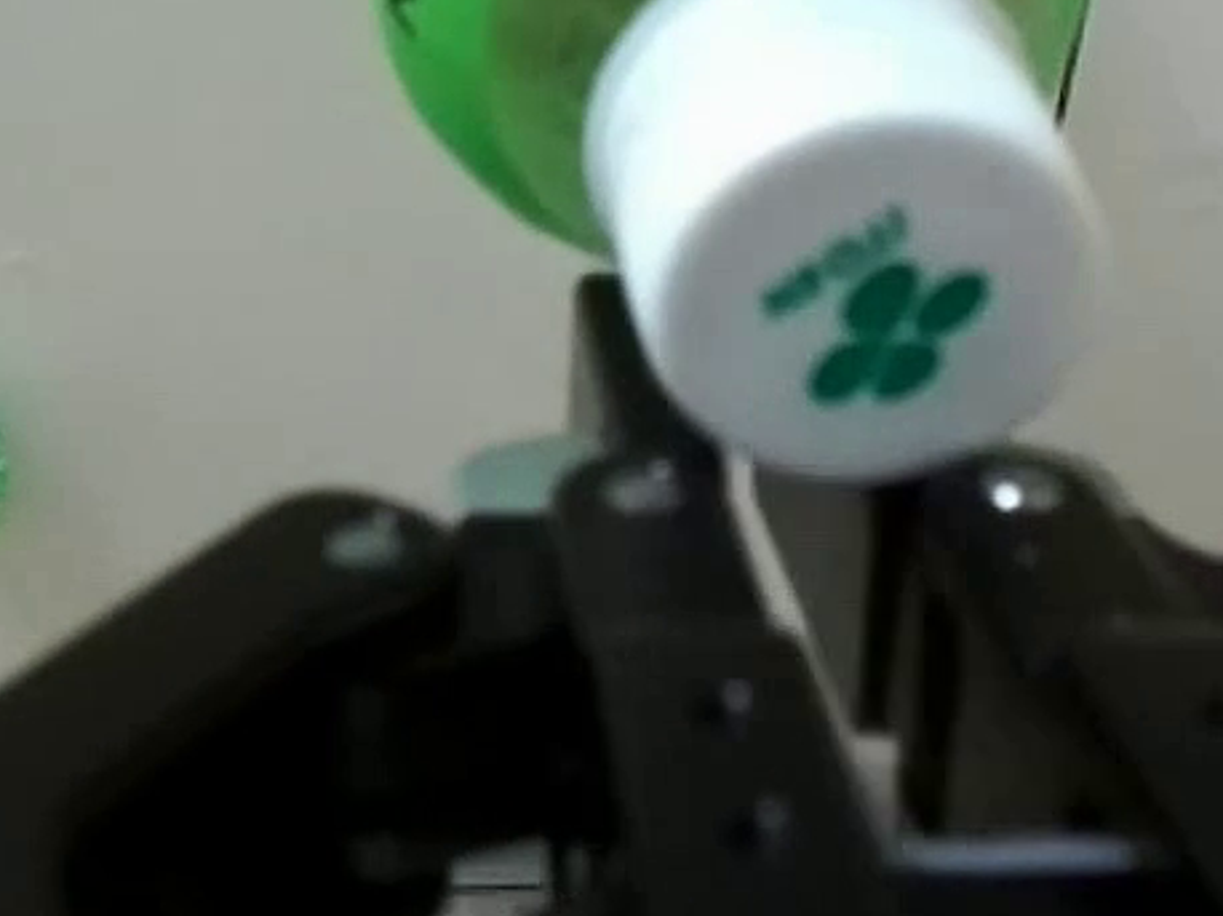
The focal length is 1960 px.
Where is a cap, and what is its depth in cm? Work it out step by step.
Location: (826, 156)
Edges: (625, 292), (1052, 117)
Span in pixels = √((1052 − 625)² + (292 − 117)²) = 461 px
True span ≈ 2.9 cm
Depth = focal length × true span ÷ span in pixels = 1960 × 2.9 ÷ 461 = 12.3 cm
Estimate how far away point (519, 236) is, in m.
0.367
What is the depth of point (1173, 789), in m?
0.091
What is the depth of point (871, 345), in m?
0.127
